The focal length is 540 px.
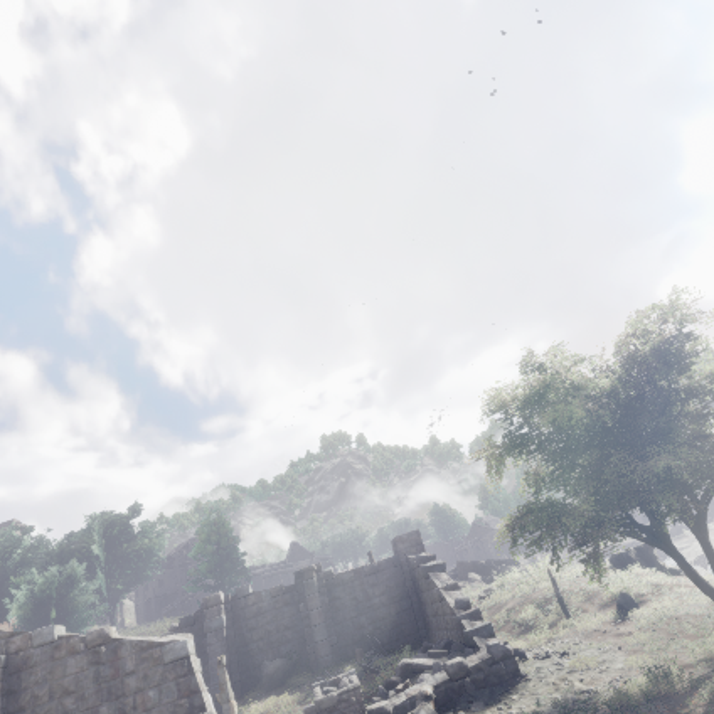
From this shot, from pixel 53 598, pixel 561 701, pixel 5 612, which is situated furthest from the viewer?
pixel 5 612

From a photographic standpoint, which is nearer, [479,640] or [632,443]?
[632,443]

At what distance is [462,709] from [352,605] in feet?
34.7

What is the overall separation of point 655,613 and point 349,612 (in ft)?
41.8

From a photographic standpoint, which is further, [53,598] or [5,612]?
[5,612]

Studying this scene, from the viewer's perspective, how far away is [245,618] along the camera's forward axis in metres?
25.5

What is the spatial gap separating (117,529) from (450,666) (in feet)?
164

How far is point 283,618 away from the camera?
2557 cm

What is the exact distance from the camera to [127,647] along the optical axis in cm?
1651

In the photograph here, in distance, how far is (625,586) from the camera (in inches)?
910

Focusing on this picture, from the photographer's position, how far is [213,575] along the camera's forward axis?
41.2 meters

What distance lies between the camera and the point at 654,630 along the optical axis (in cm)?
1844

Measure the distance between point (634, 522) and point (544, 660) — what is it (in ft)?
17.3

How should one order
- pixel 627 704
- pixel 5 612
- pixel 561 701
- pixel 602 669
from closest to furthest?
pixel 627 704 < pixel 561 701 < pixel 602 669 < pixel 5 612

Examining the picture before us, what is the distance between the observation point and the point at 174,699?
16073mm

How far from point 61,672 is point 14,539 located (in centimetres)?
4401

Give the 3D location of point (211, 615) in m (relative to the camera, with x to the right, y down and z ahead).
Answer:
(-6.25, 11.01, 24.50)

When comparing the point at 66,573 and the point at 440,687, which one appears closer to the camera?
the point at 440,687

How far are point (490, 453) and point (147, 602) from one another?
72912 millimetres

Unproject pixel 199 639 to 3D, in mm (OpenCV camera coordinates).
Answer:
(-6878, 12233, 25034)

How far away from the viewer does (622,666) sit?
1616 cm

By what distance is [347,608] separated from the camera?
25.9m

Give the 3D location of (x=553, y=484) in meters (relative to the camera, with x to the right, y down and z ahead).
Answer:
(6.56, 4.16, 18.37)
